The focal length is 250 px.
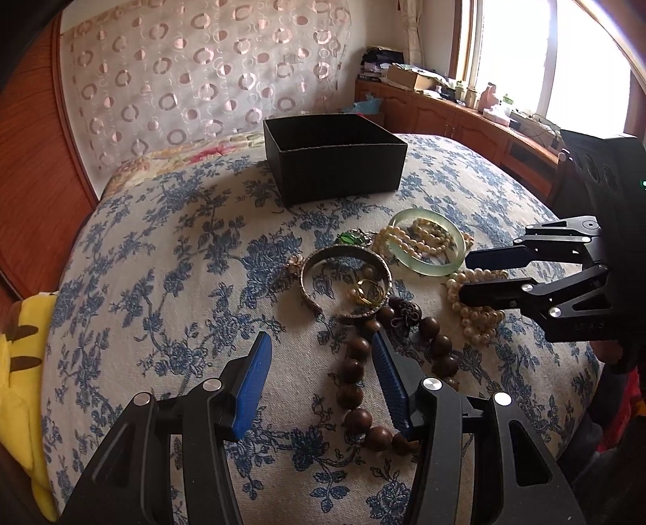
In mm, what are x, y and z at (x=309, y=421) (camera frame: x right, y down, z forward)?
(-7, 76, 113)

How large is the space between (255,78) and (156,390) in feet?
7.009

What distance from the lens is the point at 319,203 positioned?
0.772ft

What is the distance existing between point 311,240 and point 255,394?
0.137 metres

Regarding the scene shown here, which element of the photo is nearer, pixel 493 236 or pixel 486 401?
pixel 486 401

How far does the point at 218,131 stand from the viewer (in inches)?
65.00

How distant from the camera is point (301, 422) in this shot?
0.369 feet

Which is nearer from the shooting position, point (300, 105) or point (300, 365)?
point (300, 365)

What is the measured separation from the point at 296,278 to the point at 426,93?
179.6 centimetres

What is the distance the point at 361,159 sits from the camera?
0.213 m

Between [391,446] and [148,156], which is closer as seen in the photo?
[391,446]

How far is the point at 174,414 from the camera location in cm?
6.1

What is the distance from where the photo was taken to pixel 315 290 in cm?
16.8

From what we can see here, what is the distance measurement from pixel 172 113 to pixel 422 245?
209.1cm

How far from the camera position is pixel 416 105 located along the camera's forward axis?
1336mm

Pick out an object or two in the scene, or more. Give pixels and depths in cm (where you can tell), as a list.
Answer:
- floral quilt (190, 155): 101.5 cm
- yellow plush cushion (20, 363)
- wooden beads (357, 377): 12.3 cm
- long brown wooden cabinet (456, 117): 111.1 cm

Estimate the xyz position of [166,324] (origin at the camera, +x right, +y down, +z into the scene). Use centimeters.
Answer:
(-10.8, 3.4, 14.5)

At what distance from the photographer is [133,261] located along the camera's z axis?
18.3cm
